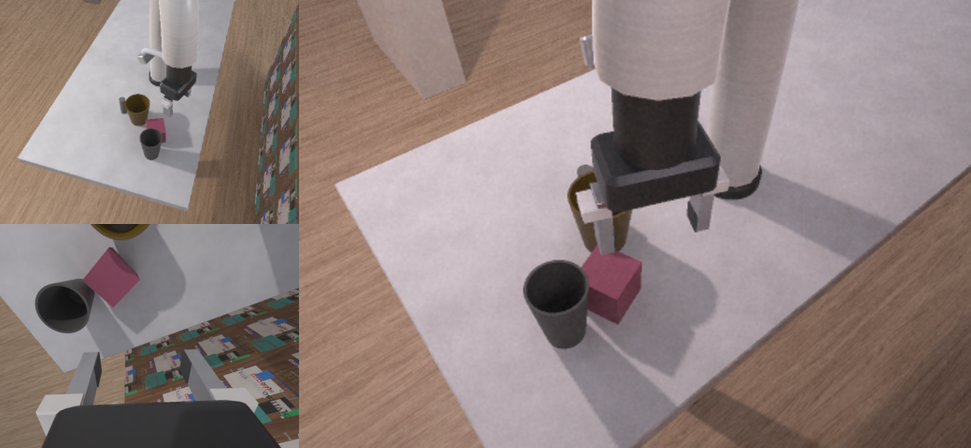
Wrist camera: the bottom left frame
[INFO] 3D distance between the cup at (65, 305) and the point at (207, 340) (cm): 75
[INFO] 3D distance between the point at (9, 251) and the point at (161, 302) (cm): 26
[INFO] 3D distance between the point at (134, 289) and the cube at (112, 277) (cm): 7
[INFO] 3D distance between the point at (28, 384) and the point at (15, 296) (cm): 148
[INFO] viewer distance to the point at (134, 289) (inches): 11
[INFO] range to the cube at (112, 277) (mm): 212
